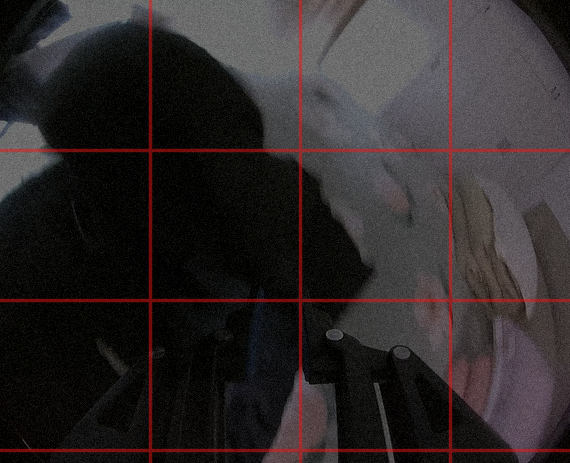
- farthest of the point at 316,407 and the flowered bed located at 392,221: the flowered bed located at 392,221
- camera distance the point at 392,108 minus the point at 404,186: 0.863 metres
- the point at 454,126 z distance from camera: 1.221 metres
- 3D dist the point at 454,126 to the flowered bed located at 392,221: 1.638 metres
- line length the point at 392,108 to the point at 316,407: 2.058 metres
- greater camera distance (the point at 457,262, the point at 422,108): the point at 422,108
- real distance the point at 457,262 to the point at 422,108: 1.491 metres
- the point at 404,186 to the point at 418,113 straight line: 1.376 metres
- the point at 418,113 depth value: 1.373 metres
